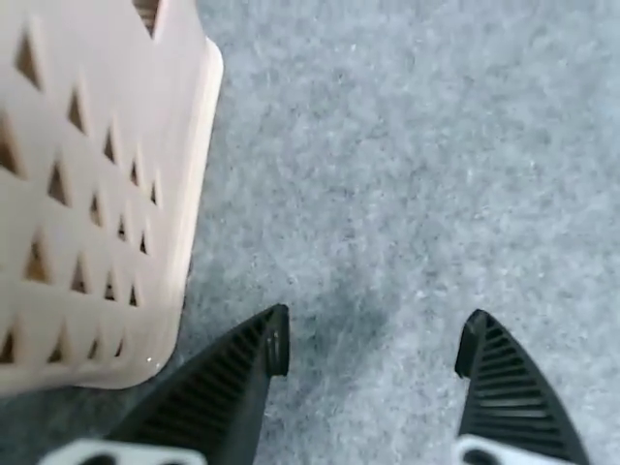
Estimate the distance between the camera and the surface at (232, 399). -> 3.6 in
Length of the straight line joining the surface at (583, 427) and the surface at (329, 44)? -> 6.7 in
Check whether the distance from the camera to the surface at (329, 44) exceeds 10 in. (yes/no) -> no
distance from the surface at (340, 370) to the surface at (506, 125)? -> 4.5 in
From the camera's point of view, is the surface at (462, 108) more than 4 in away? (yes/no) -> yes
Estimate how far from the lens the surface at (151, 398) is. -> 3.4 in
